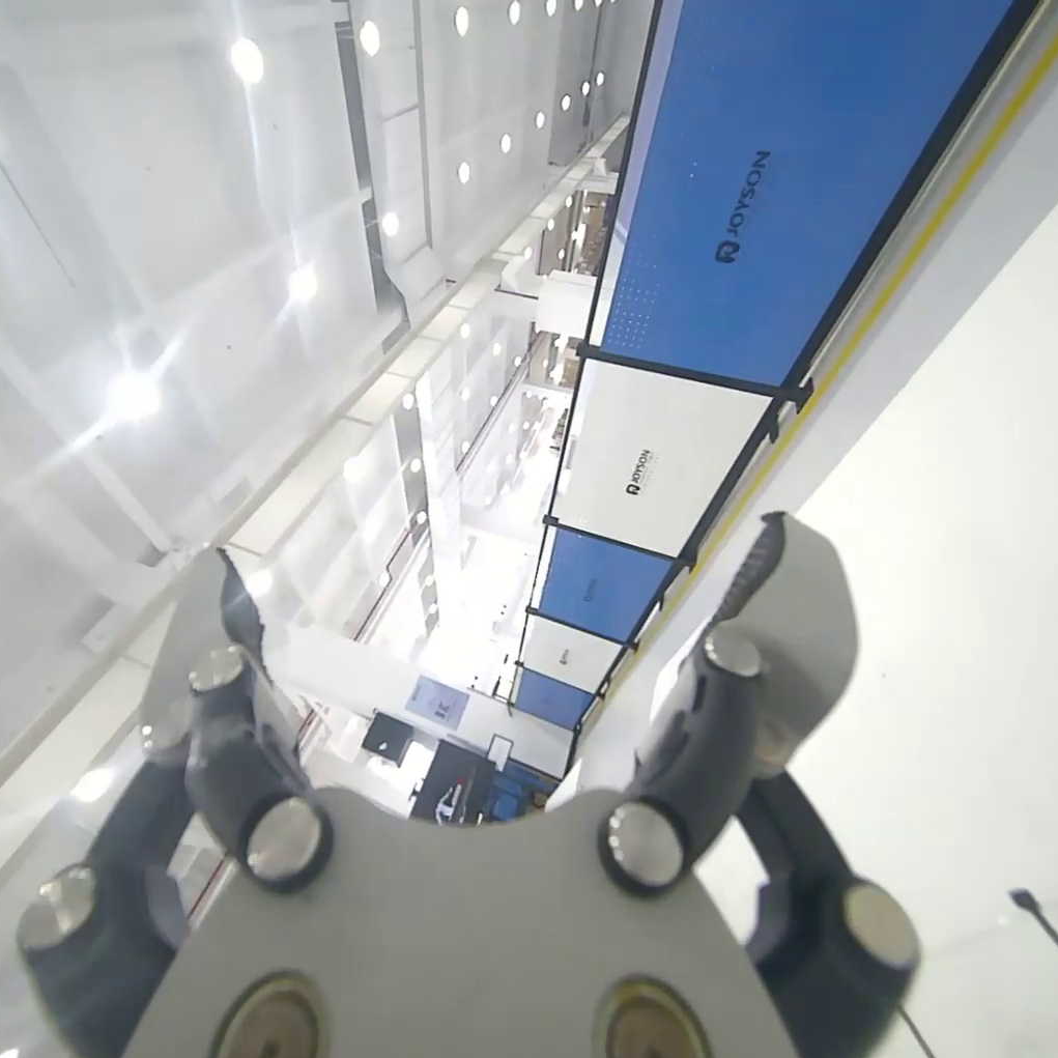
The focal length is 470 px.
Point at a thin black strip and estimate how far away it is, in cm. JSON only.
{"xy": [636, 363], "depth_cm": 236.6}
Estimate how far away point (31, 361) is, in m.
2.599
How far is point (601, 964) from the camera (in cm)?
5.2
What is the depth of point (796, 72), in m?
1.207
